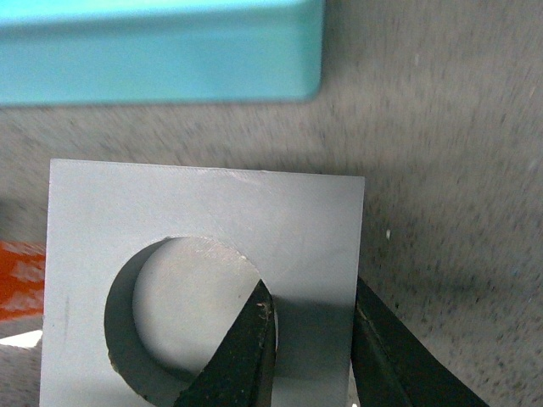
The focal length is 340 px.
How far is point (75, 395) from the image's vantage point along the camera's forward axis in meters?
0.093

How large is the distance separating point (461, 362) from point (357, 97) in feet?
0.570

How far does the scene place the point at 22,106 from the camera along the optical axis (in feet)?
0.877

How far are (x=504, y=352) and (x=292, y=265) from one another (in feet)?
0.560

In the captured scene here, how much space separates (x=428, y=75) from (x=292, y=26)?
125mm

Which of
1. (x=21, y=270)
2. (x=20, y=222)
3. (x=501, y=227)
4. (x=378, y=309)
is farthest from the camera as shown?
(x=20, y=222)

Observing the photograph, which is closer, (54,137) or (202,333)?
(202,333)

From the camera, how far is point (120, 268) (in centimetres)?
9.1

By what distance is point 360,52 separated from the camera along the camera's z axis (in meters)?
0.236

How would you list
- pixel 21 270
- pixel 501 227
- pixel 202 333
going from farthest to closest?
pixel 501 227, pixel 21 270, pixel 202 333

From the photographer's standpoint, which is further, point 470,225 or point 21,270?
point 470,225

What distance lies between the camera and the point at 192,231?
8.9cm

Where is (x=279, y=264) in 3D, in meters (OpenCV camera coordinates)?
(0.002, 0.015, 0.086)

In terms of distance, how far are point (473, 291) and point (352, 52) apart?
0.175 metres

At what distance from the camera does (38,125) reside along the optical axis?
27.5 centimetres

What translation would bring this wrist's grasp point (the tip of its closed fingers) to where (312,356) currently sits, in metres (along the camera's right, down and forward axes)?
(0.002, 0.015, -0.015)

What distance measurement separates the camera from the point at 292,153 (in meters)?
0.231

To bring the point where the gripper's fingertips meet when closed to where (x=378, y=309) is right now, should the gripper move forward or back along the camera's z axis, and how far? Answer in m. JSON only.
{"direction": "back", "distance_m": 0.020}

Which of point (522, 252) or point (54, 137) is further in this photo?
point (54, 137)

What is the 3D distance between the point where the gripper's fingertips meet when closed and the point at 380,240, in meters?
0.124

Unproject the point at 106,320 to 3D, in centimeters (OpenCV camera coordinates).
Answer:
(-4.6, 3.1, 9.3)

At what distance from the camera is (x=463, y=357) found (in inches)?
7.39

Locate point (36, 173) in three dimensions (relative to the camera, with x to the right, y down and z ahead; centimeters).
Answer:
(-18.8, -2.7, 26.7)

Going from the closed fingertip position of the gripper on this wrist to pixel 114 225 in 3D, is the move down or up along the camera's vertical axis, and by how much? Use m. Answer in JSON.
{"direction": "up", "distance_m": 0.018}

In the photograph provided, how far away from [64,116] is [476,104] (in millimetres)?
304

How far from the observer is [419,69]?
22.6cm

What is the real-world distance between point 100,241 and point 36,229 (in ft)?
0.701
